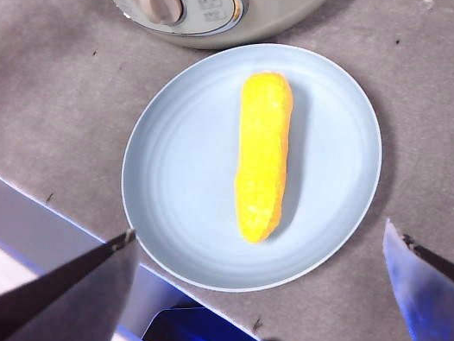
I need to center on the plate @ <181, 154>. Shift left or right? Left
Compute the distance along the gripper's forward axis from the finger tips to the plate @ <181, 154>. Round it. 19cm
Am I, at my fingertips, closer than 7.6cm to the corn @ <267, 101>? Reply YES or NO. NO
